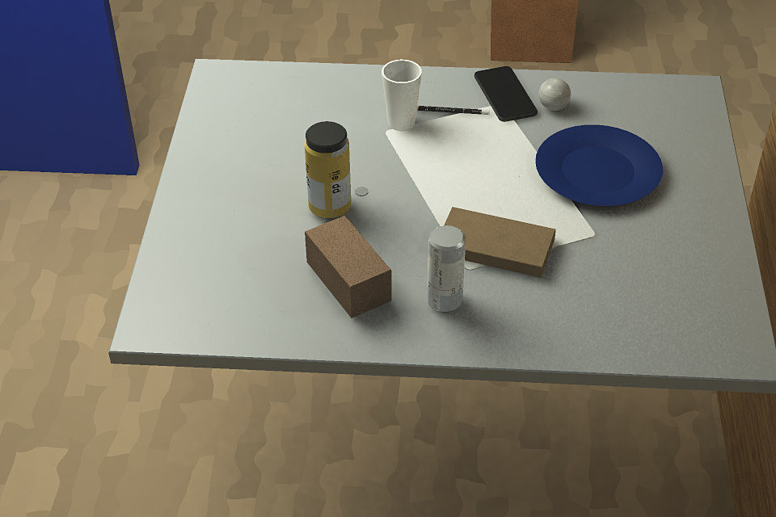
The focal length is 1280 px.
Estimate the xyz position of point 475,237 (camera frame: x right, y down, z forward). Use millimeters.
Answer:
(136, -33, 1982)

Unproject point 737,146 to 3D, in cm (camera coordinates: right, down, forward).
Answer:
(92.7, -29.7, 338.6)

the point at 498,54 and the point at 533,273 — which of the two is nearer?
the point at 533,273

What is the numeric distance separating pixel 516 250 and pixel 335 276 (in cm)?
28.7

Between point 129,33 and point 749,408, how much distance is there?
2188 mm

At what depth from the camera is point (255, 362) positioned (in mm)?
1846

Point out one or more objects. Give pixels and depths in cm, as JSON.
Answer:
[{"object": "ball", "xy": [554, 94], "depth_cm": 221.1}, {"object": "plate", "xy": [599, 165], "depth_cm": 213.5}]

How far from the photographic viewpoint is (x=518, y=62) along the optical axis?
366.5 cm

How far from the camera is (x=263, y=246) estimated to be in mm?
2007

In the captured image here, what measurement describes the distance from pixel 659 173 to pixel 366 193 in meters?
0.483

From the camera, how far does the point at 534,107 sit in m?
2.243

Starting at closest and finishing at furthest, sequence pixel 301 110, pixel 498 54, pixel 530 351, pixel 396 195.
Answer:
pixel 530 351
pixel 396 195
pixel 301 110
pixel 498 54

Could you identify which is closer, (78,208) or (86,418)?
(86,418)

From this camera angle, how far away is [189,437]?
106.41 inches

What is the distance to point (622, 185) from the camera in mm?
2098

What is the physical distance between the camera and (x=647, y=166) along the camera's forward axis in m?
2.122

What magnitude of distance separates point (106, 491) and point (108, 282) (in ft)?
1.997

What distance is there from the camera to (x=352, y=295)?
186.3 centimetres
